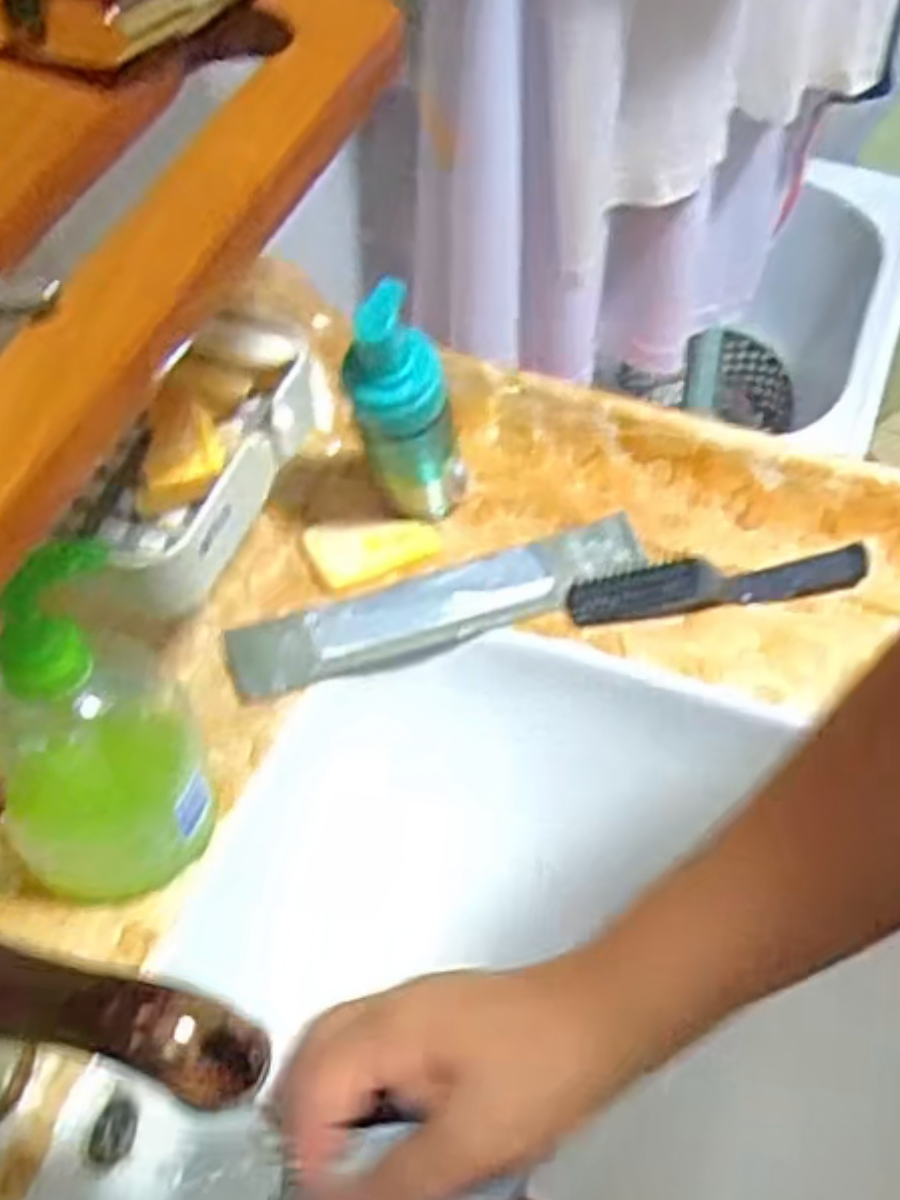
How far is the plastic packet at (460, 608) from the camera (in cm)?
58.9
